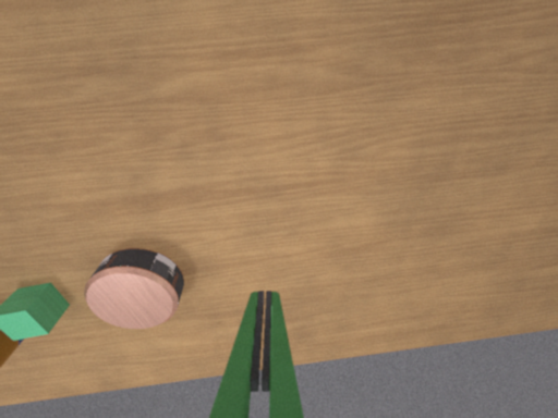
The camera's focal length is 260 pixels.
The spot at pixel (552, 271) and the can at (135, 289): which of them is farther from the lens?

the spot at pixel (552, 271)

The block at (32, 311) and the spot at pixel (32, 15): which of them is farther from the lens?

the block at (32, 311)

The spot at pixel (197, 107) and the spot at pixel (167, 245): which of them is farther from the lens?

the spot at pixel (167, 245)

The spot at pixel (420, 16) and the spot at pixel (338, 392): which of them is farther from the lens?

the spot at pixel (338, 392)

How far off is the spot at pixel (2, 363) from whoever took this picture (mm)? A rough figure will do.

273 millimetres

